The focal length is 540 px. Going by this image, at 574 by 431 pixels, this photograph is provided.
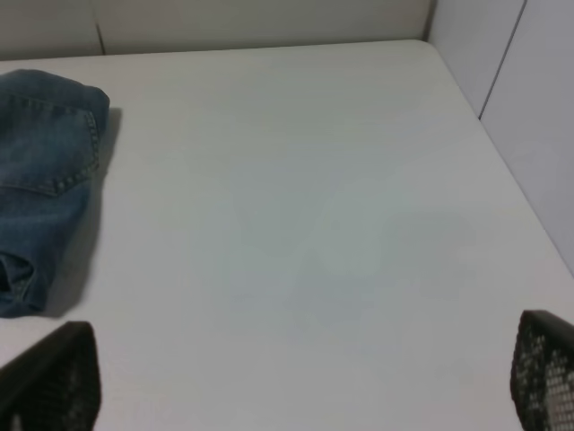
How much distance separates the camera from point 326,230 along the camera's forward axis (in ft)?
1.591

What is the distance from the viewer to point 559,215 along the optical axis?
47.7 cm

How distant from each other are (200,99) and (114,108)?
91 millimetres

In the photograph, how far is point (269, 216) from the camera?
49.2 cm

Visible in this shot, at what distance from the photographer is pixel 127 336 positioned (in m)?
0.407

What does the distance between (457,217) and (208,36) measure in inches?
14.50

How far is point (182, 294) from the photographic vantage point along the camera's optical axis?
1.420 ft

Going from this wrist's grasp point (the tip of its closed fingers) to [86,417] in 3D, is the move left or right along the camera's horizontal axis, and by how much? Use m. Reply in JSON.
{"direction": "left", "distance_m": 0.044}

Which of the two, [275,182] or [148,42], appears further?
[148,42]

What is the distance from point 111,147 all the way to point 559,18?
415mm

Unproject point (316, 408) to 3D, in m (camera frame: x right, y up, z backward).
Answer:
(0.019, -0.132, -0.378)

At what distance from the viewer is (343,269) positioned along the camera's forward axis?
0.457 metres

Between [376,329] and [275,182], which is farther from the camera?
[275,182]

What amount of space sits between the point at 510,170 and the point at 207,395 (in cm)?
36.5

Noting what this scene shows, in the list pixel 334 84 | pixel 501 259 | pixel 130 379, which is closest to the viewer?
pixel 130 379

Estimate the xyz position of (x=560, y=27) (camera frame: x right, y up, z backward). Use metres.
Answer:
(0.220, 0.153, -0.445)

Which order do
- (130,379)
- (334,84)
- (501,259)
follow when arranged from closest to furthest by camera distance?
(130,379) → (501,259) → (334,84)

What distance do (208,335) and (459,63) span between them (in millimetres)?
431

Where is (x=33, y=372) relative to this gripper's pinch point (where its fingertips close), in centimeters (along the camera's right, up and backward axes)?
(-4.5, 0.4, 2.7)

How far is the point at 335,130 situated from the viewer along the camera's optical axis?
0.578m

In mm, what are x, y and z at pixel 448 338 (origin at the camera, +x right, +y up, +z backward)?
(122, -92, -418)

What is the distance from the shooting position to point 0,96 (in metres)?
0.517

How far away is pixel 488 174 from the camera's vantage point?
0.544 meters

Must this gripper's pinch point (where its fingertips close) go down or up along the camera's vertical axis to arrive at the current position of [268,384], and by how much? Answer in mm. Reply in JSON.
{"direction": "down", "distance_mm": 89}

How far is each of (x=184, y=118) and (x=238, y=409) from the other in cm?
31.9

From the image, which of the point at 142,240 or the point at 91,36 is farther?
the point at 91,36

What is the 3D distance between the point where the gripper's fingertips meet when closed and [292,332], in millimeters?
301
